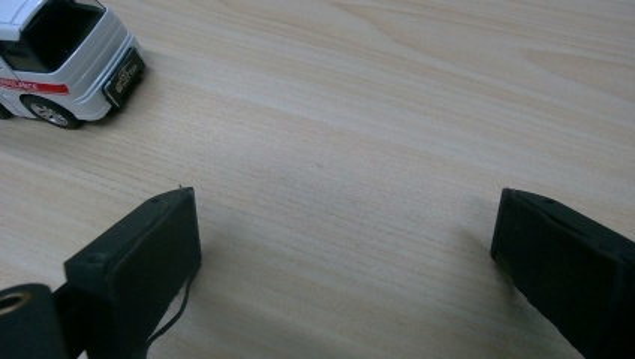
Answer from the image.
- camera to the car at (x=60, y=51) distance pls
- Close to 0.100 m.
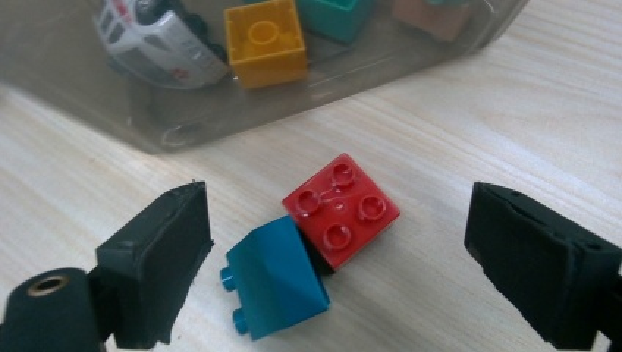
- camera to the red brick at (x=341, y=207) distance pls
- Close to 0.116 m.
